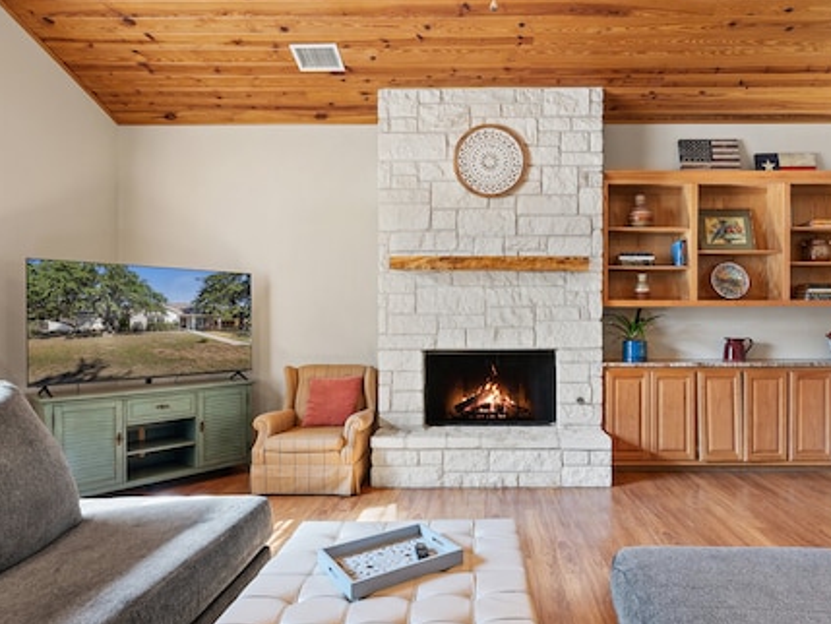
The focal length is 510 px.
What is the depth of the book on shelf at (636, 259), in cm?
417.2
